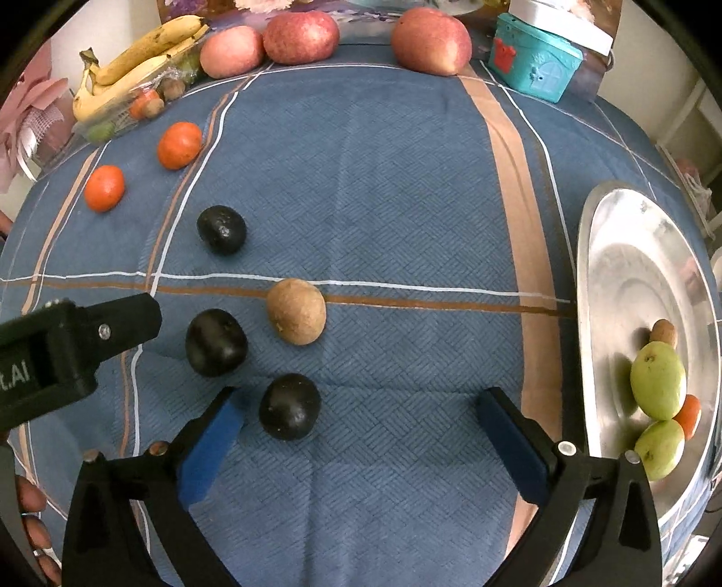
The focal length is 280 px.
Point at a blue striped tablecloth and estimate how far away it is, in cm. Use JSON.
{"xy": [384, 190], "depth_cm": 13.4}
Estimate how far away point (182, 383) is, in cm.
10.7
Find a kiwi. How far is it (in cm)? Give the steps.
Position in the image: (296, 311)
Endpoints: (296, 278), (296, 345)
Span in the image = 345 − 278 = 67 px
Physical span ≈ 2.6 cm
Distance from the camera = focal length × physical span ÷ span in the image = 280 × 2.6 ÷ 67 = 10.9 cm
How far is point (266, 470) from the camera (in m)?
0.097
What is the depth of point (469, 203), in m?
0.130
